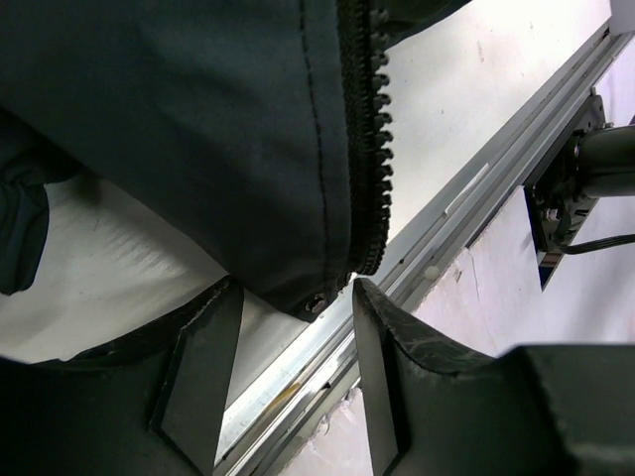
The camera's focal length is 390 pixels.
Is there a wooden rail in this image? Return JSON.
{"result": false}
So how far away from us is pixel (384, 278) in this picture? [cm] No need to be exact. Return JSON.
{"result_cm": 23}
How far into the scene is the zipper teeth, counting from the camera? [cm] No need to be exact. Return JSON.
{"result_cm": 7}
